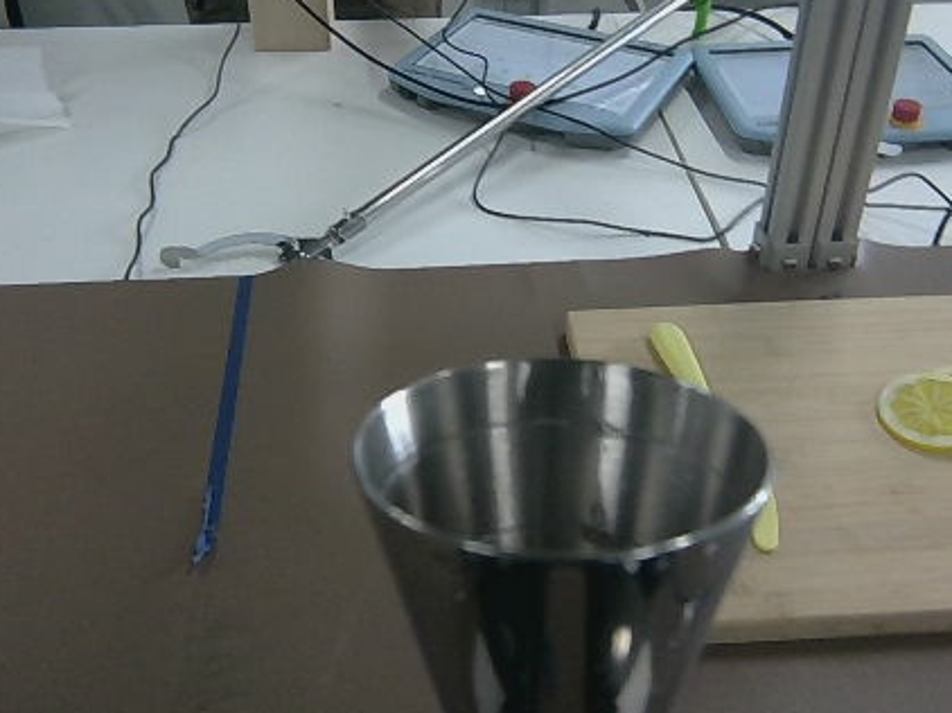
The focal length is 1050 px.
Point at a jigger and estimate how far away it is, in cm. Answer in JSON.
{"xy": [585, 619], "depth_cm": 19.7}
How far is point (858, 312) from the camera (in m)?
0.682
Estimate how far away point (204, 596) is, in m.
0.522
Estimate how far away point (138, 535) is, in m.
0.553
